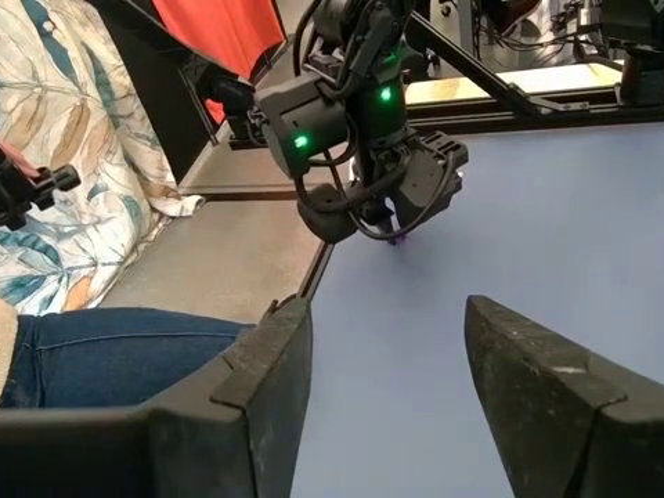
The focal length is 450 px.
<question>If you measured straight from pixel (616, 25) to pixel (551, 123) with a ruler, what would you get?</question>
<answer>0.135 metres</answer>
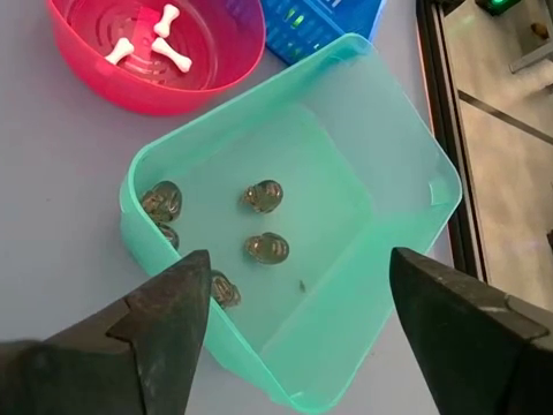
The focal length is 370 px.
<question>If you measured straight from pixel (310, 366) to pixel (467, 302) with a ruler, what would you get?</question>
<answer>0.125 metres</answer>
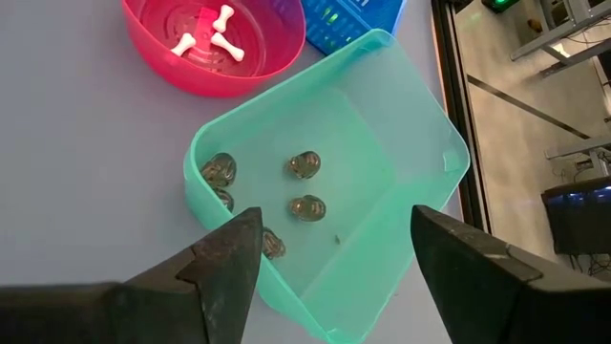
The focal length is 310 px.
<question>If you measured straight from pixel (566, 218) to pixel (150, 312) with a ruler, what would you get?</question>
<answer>2.693 metres</answer>
